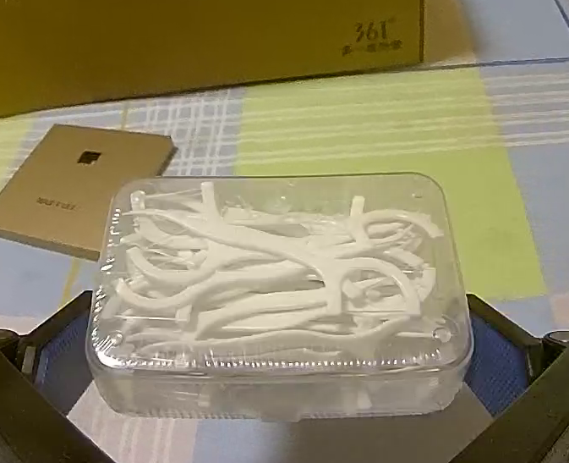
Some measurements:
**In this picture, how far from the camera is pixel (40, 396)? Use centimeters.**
Maybe 8 cm.

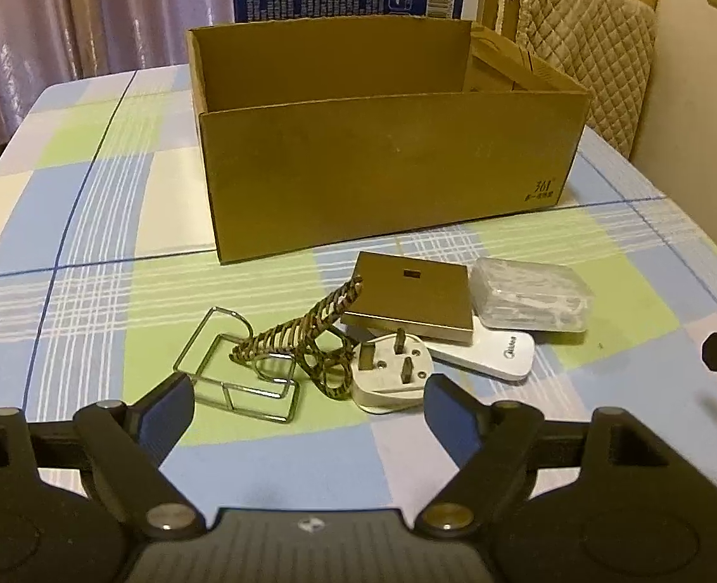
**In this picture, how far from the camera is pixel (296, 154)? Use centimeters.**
Maybe 31 cm.

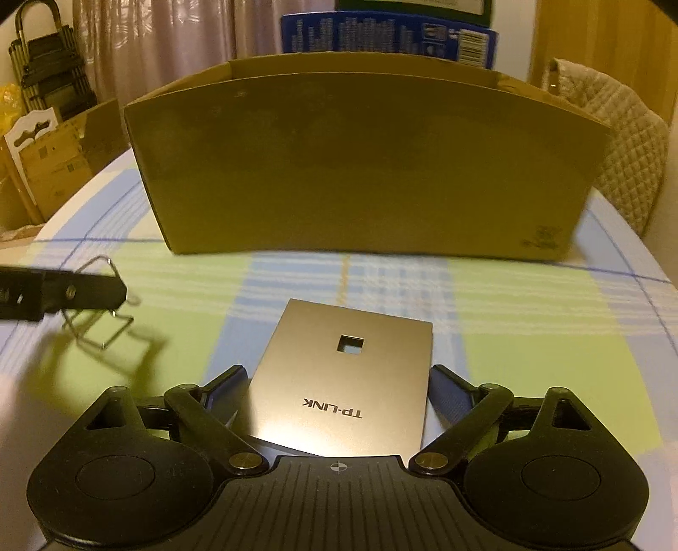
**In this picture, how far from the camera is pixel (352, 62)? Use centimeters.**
Maybe 29 cm.

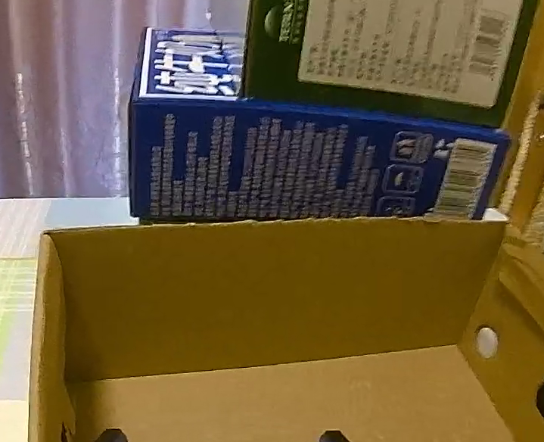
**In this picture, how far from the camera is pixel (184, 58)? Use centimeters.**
Maybe 44 cm.

